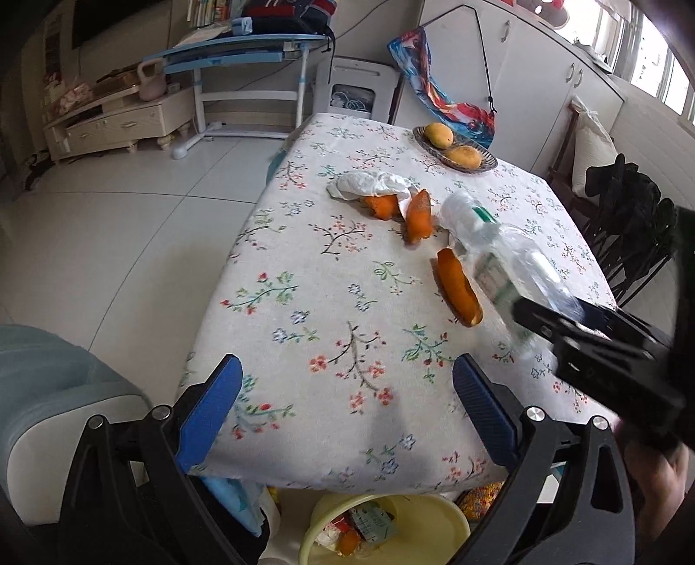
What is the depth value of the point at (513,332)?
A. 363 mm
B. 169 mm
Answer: B. 169 mm
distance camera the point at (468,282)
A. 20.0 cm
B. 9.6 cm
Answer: A. 20.0 cm
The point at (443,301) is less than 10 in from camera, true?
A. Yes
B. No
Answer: A. Yes
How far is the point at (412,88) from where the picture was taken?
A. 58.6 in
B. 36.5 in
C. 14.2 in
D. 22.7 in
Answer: B. 36.5 in
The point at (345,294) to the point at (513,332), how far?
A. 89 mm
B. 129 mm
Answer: B. 129 mm
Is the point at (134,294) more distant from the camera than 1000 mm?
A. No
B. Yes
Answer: A. No
